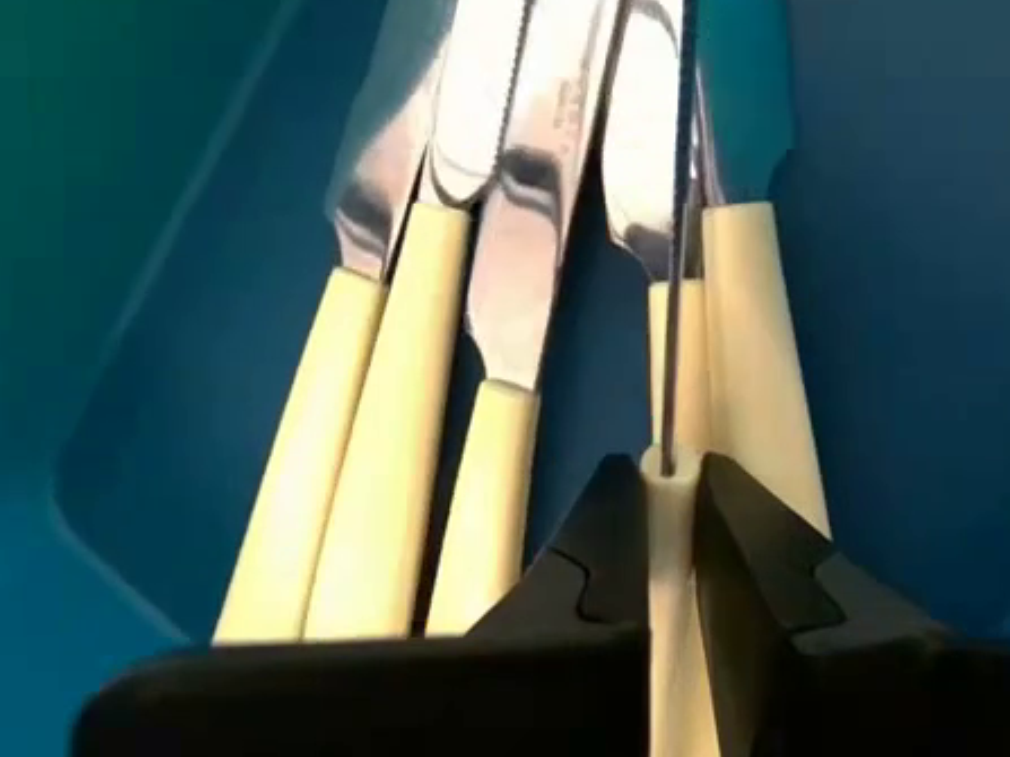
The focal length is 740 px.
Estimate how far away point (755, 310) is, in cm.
11.7
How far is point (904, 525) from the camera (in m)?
0.130
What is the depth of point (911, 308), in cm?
12.2
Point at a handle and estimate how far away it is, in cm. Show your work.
Pixel: (371, 552)
Edge pixels: (355, 419), (439, 435)
Span in the image = sqrt((439 - 355)^2 + (435 - 419)^2) = 86 px
Actual span: about 1.5 cm
Distance from the camera = focal length * actual span / span in the image = 740 * 1.5 / 86 = 12.9 cm
